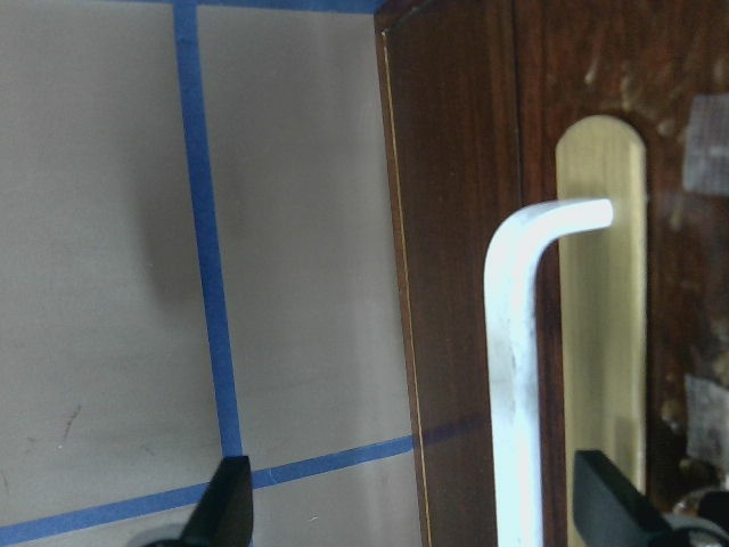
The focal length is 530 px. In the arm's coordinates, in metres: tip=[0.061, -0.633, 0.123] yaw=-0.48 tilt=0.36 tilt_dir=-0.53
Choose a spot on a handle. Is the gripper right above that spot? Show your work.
Handle: pixel (513, 376)
Going straight down, the gripper lands at: (308, 355)
Error right in the picture ≈ 0.016 m
Error up in the picture ≈ 0.034 m (as if seen from straight overhead; perspective puts the point's pixel below the landing spot)
Picture right, in the arm's axes = (cos(yaw), sin(yaw)) = (cos(-0.48), sin(-0.48)) = (0.887, -0.462)
Picture up, in the arm's axes = (-sin(yaw), cos(yaw)) = (0.462, 0.887)
Move = error right × picture right + error up × picture up = 0.016 × (0.887, -0.462) + 0.034 × (0.462, 0.887) = (0.030, 0.023) m
Goal = tip + move = (0.061, -0.633) + (0.030, 0.023) = (0.091, -0.610) m
Distance to move = √(0.030² + 0.023²) = 0.038 m
Lined up (within 0.02 m)? 0.038 ≥ 0.02, so no
